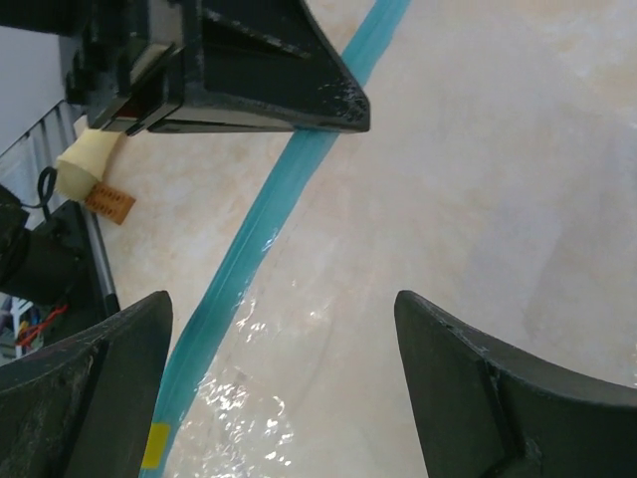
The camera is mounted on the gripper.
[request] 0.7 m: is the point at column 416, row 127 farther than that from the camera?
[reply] No.
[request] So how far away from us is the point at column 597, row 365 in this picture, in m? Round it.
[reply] 0.23 m.
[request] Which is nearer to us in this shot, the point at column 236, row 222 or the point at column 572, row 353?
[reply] The point at column 572, row 353.
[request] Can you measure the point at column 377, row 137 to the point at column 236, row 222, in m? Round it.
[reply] 0.14 m.
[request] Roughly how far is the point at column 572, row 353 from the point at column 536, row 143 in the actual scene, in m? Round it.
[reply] 0.13 m.
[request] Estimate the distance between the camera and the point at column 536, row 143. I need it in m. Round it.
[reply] 0.29 m.
